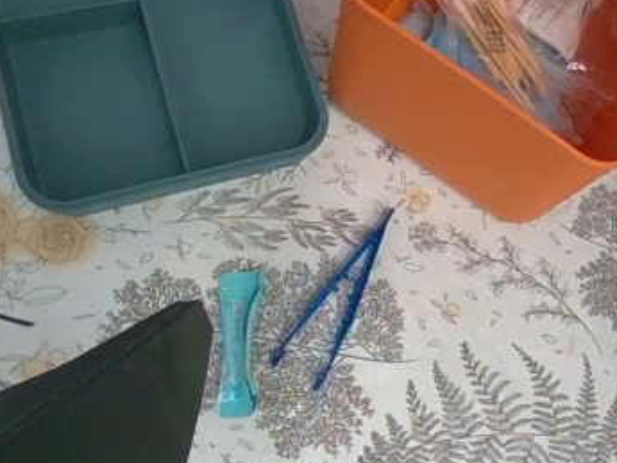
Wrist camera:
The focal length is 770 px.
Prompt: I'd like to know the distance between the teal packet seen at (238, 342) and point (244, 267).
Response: ~4.0 cm.

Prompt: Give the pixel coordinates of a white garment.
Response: I can't find the white garment in this picture.

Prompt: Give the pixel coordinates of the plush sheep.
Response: This image doesn't seem to have a plush sheep in it.

